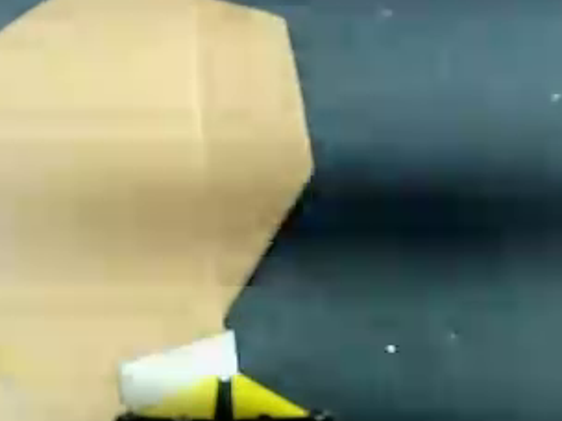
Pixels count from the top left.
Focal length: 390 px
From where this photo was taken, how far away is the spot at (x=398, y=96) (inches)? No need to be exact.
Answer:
5
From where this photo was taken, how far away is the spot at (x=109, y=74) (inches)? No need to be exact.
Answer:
6
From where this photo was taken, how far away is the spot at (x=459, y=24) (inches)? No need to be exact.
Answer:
5
